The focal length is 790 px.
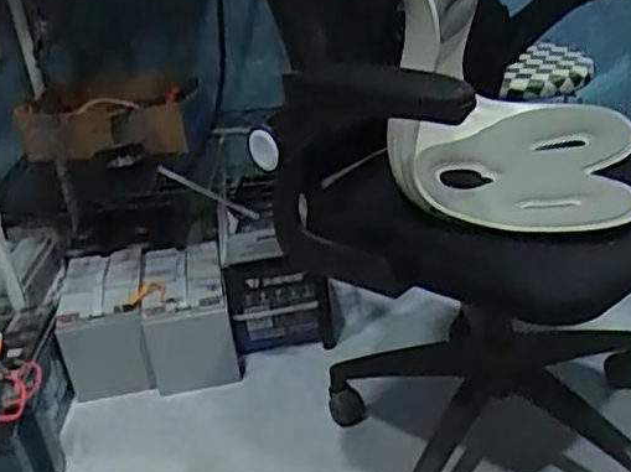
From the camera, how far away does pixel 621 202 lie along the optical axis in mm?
928

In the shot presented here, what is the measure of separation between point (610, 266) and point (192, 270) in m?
0.80

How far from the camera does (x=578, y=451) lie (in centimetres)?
113.3

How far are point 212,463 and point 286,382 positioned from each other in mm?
235

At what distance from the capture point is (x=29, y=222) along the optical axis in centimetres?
167.7

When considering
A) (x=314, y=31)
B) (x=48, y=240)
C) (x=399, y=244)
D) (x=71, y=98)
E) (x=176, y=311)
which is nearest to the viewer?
(x=399, y=244)

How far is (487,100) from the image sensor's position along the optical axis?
1.21 m

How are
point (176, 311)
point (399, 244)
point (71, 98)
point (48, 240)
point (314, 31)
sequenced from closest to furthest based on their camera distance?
point (399, 244), point (314, 31), point (176, 311), point (71, 98), point (48, 240)

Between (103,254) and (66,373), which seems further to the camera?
(103,254)

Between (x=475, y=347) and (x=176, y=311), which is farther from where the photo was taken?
(x=176, y=311)

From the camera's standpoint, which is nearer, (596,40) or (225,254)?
(225,254)

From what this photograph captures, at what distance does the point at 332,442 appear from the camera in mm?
1254

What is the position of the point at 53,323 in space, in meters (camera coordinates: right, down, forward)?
(-0.449, 0.152, 1.379)

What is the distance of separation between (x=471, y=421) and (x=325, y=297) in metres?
0.41

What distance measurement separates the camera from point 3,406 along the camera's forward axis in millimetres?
1137

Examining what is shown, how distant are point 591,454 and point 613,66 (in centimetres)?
94.3

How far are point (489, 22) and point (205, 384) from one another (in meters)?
0.79

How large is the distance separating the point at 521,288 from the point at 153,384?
0.75 metres

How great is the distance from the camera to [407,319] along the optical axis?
1.56 metres

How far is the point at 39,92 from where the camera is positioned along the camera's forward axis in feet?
5.17

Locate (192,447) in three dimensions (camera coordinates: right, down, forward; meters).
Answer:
(-0.201, 0.348, 1.291)

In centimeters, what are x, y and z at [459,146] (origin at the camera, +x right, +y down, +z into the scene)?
(21.5, -13.3, 117.9)

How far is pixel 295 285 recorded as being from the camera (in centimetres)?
146.7
